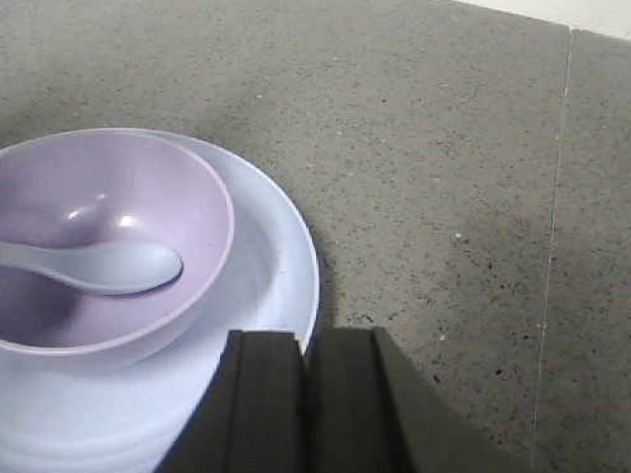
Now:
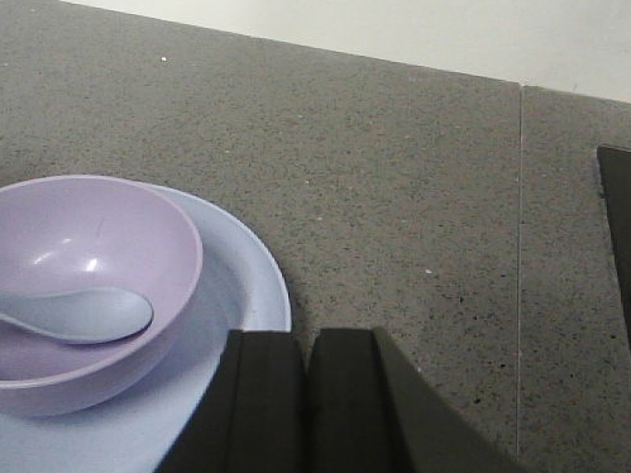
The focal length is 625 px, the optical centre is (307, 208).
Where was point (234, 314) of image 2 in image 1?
[263, 273]
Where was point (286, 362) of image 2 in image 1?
on the gripper
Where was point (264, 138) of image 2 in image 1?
[298, 82]
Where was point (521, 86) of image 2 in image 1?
[570, 30]
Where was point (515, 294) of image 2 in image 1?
[544, 262]
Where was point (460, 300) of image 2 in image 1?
[489, 267]
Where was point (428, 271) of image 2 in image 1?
[457, 234]
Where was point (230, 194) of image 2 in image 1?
[262, 143]
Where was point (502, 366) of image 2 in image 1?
[526, 337]
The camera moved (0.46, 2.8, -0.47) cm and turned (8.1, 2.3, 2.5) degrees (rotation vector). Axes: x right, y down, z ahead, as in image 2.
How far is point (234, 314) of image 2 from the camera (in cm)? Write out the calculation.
In image 1: (263, 273)
Lens distortion: small
Corrected for the turn = (263, 273) rotated by (-8.1, -2.3, -2.5) degrees = (241, 367)
Shift in y = 367 - 314 = 53 px
Pixels from centre = 367 - 208 = 159 px
Depth = (focal length * move down - pixels from centre * move ahead) / shift = (625 * 2.8 - 159 * (-0.47)) / 53 = (1750 - (-74.73)) / 53 = 1824.73 / 53 = 34.4 cm
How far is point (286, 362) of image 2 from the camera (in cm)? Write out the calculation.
In image 1: it moves with the camera, so can't triangulate
Depth by eye: about 9.8 cm
